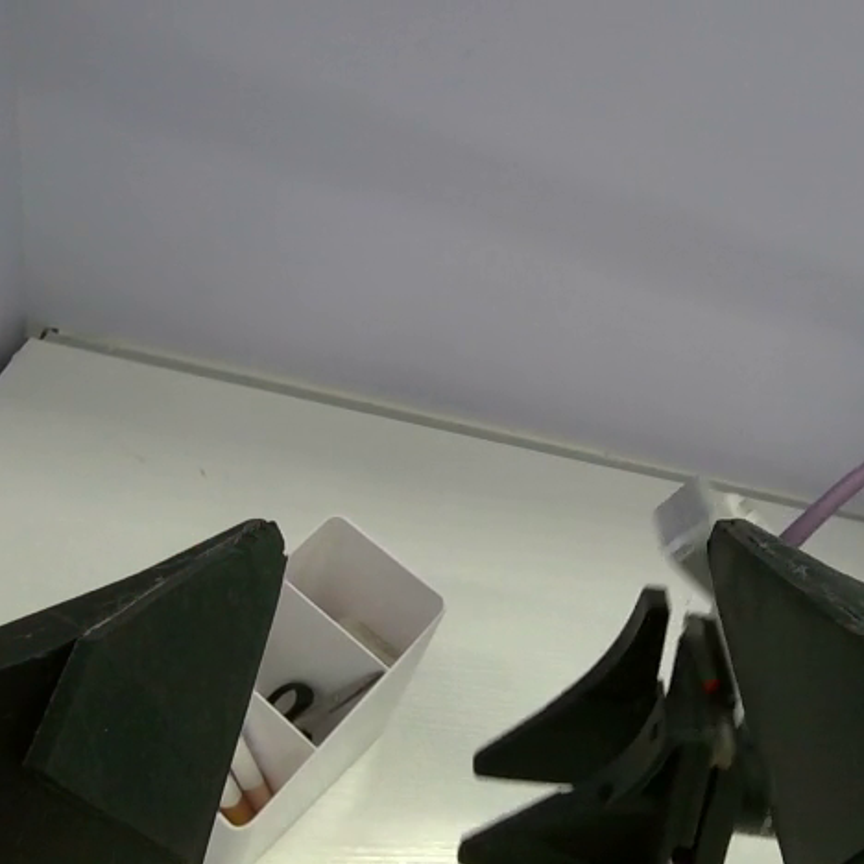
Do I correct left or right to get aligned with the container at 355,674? Left
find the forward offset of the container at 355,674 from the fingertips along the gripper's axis 0.080 m
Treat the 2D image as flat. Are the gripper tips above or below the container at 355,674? Above
